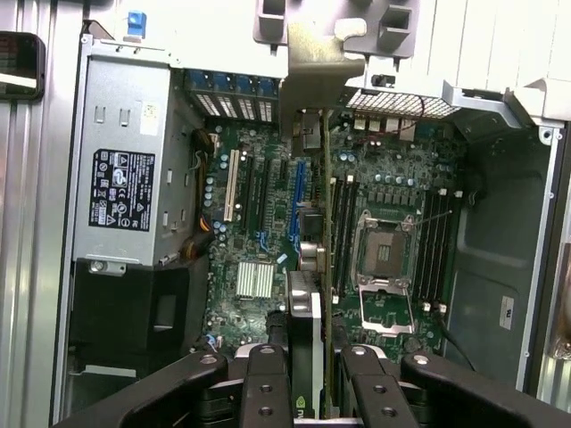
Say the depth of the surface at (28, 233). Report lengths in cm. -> 44.6 centimeters
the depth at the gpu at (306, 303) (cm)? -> 12.9 centimeters
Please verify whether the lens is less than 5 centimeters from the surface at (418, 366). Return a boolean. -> false
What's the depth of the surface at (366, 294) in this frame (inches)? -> 17.4 inches
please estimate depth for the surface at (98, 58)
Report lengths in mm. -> 280 millimeters
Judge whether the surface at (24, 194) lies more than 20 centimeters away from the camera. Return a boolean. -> true
